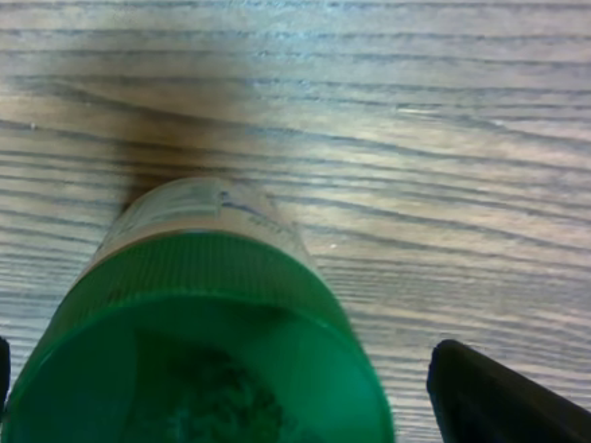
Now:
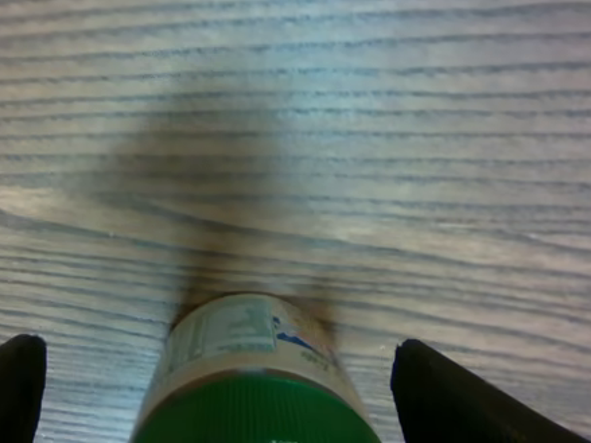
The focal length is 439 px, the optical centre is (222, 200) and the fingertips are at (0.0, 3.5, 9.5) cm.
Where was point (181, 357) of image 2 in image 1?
[112, 236]
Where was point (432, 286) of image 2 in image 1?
[390, 178]
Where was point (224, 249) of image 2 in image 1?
[164, 141]
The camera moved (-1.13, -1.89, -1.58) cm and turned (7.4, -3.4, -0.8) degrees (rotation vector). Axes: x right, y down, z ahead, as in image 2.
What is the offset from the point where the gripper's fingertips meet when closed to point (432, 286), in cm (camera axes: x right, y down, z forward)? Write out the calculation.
Same point in image 1: (390, 178)
Lens distortion: small
With the camera's turn undone = (390, 178) rotated by (-7.4, 3.4, 0.8) degrees = (421, 238)
Shift in y = 238 - 286 = -48 px
Pixels from centre = 238 - 200 = 38 px
Depth = (focal length * move down - pixels from centre * move ahead) / shift = (439 * (-1.89) - 38 * (-1.58)) / (-48) = (-829.71 - (-60.04)) / (-48) = -769.67 / (-48) = 16.0 cm
Right of the camera = (x - centre x) * depth / focal length = (432 - 222) * 16.0 / 439 = 7.7 cm
Down from the camera = (y - centre y) * depth / focal length = (286 - 200) * 16.0 / 439 = 3.1 cm
From the fingertips = (right, down, depth) - fingertips = (7.7, 3.1, 16.0) - (0.0, 3.5, 9.5) = (7.7, -0.4, 6.5) cm
Is that point where the fingertips would close? no
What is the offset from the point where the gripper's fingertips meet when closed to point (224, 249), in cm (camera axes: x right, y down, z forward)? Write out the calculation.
Same point in image 1: (164, 141)
Lens distortion: small
With the camera's turn undone = (164, 141) rotated by (-7.4, 3.4, 0.8) degrees = (191, 198)
Shift in y = 198 - 249 = -51 px
Pixels from centre = 198 - 200 = -2 px
Depth = (focal length * move down - pixels from centre * move ahead) / shift = (439 * (-1.89) - (-2) * (-1.58)) / (-51) = (-829.71 - 3.16) / (-51) = -832.87 / (-51) = 16.3 cm
Right of the camera = (x - centre x) * depth / focal length = (224 - 222) * 16.3 / 439 = 0.1 cm
Down from the camera = (y - centre y) * depth / focal length = (249 - 200) * 16.3 / 439 = 1.8 cm
From the fingertips = (right, down, depth) - fingertips = (0.1, 1.8, 16.3) - (0.0, 3.5, 9.5) = (0.1, -1.7, 6.8) cm
Is that point where the fingertips would close? no
